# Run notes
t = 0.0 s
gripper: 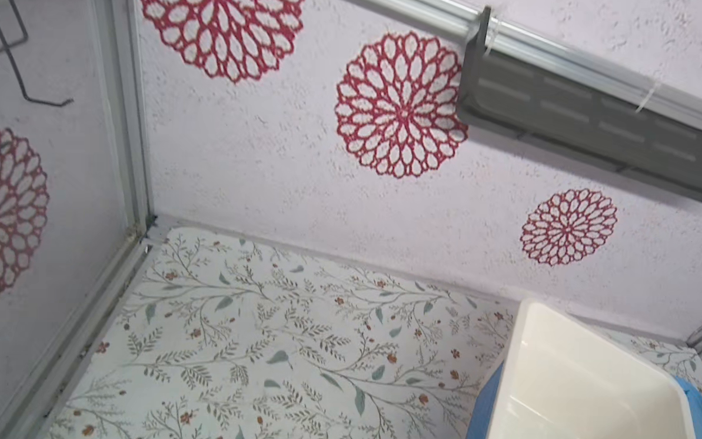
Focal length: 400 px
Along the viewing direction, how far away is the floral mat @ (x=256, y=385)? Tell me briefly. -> 527 mm from the camera.
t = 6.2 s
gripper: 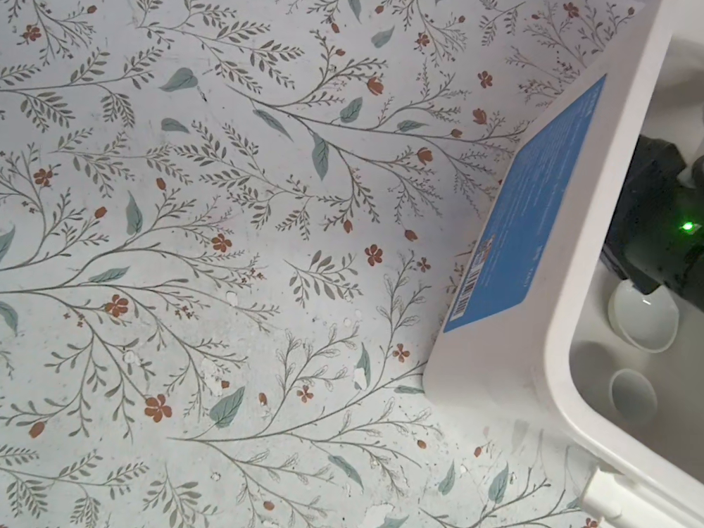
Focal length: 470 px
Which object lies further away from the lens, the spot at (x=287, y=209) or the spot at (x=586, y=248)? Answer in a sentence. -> I think the spot at (x=287, y=209).
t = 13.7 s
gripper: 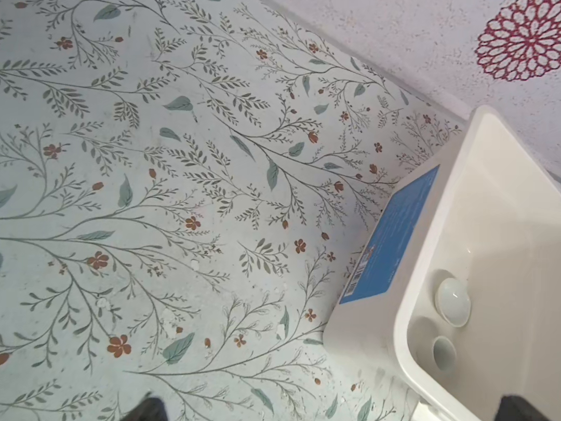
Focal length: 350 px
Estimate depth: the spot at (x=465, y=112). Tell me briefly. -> Close to 676 mm.
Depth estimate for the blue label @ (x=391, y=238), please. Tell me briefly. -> Maybe 400 mm.
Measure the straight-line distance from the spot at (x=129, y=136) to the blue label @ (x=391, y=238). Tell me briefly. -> Around 304 mm, point to point.
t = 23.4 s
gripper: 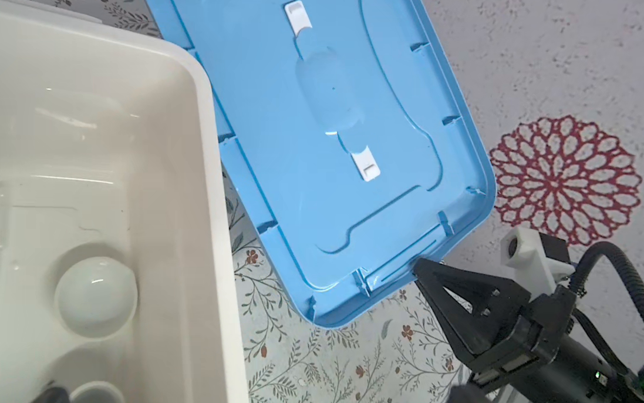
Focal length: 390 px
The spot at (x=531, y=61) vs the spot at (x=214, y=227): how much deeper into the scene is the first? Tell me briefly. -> 304 mm behind.
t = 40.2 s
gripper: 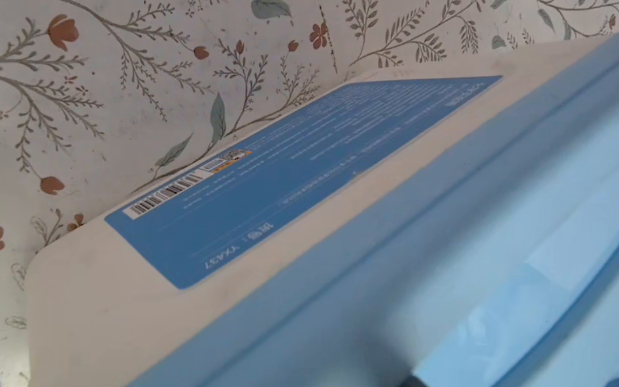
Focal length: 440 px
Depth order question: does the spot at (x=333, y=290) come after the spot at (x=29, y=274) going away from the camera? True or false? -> False.
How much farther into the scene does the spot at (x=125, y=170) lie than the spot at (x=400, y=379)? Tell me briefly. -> 135 mm behind.
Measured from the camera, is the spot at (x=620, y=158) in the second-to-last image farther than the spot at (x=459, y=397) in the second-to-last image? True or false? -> True.
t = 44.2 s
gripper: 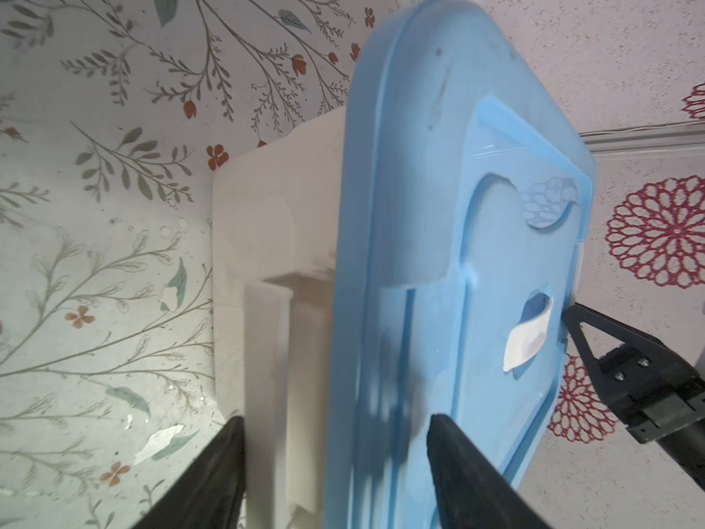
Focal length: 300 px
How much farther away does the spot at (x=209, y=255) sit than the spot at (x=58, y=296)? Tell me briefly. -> Roughly 57 mm.
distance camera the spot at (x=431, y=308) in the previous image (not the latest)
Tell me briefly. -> About 97 mm from the camera.
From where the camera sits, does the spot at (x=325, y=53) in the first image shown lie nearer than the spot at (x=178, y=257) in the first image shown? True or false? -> True.
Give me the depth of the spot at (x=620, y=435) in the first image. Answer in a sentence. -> I'd estimate 501 mm.
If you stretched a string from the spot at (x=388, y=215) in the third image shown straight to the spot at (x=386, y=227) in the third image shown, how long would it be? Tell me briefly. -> approx 32 mm
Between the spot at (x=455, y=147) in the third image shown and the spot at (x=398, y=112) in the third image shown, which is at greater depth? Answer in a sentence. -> The more distant is the spot at (x=398, y=112) in the third image shown.
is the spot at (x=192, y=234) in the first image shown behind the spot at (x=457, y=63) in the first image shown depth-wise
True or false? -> True.
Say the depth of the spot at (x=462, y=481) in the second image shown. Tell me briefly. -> Approximately 379 mm.
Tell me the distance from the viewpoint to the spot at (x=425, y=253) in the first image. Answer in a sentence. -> That's 759 mm.
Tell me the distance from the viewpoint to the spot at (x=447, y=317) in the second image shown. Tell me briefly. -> About 403 mm from the camera.
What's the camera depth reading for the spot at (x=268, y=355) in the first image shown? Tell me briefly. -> Depth: 562 mm.
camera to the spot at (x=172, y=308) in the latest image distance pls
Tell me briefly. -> 202 mm, roughly.
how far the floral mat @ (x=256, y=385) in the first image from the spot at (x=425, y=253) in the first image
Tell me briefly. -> roughly 383 mm
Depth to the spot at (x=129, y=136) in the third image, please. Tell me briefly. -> Maybe 401 mm.
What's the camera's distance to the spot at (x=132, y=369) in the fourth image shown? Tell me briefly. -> Roughly 332 mm from the viewpoint.
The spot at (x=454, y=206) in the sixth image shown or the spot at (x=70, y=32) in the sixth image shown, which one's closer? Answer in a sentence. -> That would be the spot at (x=454, y=206) in the sixth image shown.
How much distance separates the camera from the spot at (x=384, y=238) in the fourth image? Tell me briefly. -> Close to 373 mm.
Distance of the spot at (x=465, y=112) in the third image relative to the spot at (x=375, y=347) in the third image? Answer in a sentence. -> It comes to 578 mm.
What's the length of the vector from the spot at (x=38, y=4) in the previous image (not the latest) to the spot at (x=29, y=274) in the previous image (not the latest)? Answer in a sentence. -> I get 128 mm.
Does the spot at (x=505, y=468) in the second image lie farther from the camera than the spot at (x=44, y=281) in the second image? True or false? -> True.
